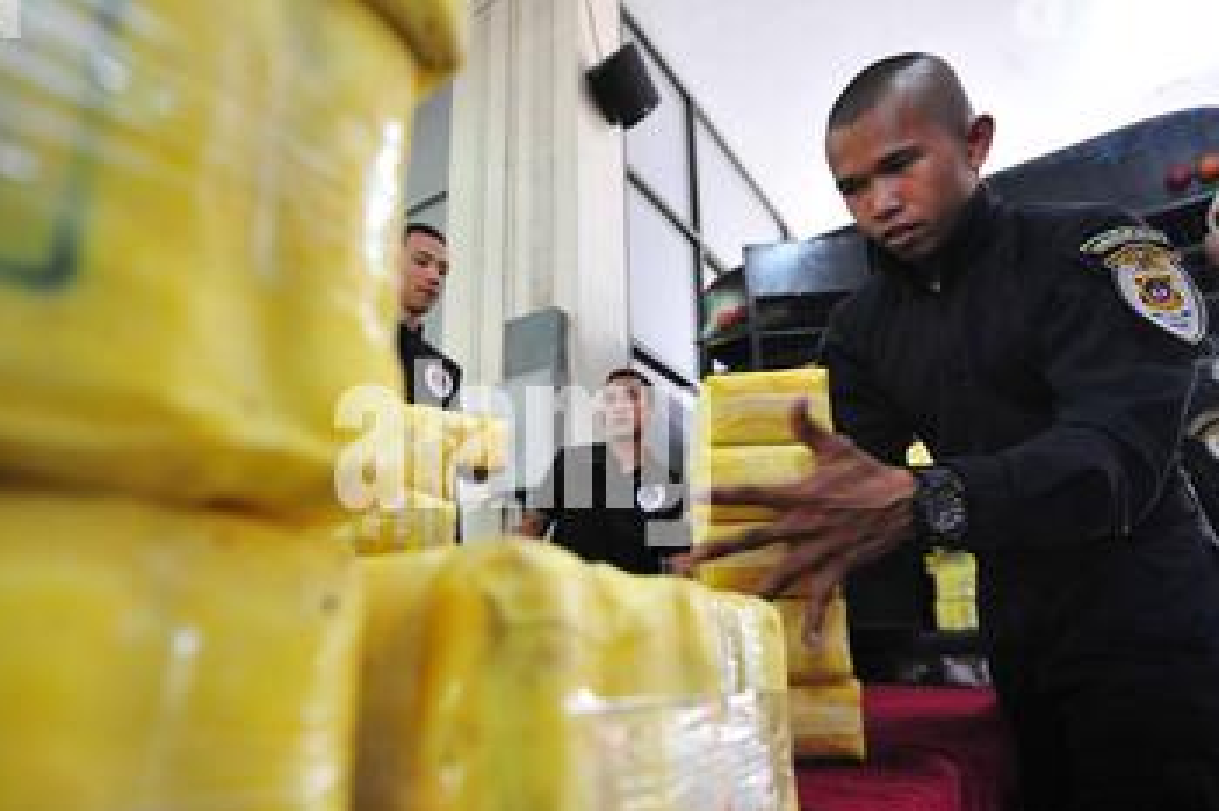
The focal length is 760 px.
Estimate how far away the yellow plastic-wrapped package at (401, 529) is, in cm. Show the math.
Edges: (344, 532), (457, 518)
True span ≈ 15.2 cm
Span in the image = √((457 − 344)² + (532 − 518)²) = 114 px
Distance = focal length × true span ÷ span in the image = 760 × 15.2 ÷ 114 = 101.3 cm
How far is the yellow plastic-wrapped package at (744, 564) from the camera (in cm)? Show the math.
Edges: (697, 564), (778, 564)
True span ≈ 11.4 cm
Span in the image = 778 − 697 = 81 px
Distance = focal length × true span ÷ span in the image = 760 × 11.4 ÷ 81 = 107.0 cm
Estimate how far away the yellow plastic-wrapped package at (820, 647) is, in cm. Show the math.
Edges: (802, 599), (812, 684)
True span ≈ 11.4 cm
Span in the image = √((812 − 802)² + (684 − 599)²) = 86 px
Distance = focal length × true span ÷ span in the image = 760 × 11.4 ÷ 86 = 100.7 cm
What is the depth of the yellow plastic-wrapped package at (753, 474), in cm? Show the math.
Edges: (706, 467), (811, 467)
True span ≈ 16.5 cm
Span in the image = 811 − 706 = 105 px
Distance = focal length × true span ÷ span in the image = 760 × 16.5 ÷ 105 = 119.4 cm
